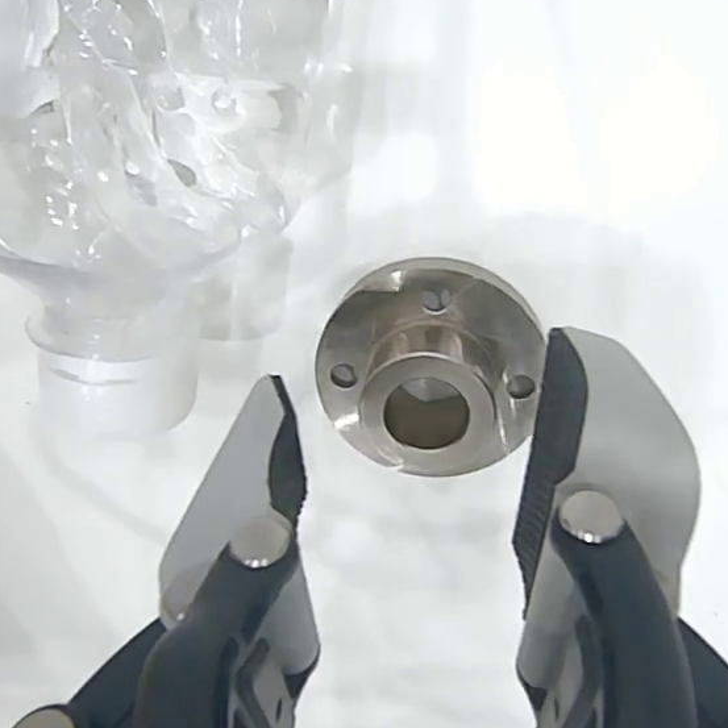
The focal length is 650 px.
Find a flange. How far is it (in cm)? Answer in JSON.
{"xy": [406, 335], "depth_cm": 13.9}
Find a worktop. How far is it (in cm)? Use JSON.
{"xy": [607, 50], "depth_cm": 12.3}
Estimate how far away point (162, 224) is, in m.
0.118
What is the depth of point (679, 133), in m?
0.129
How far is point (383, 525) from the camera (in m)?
0.184
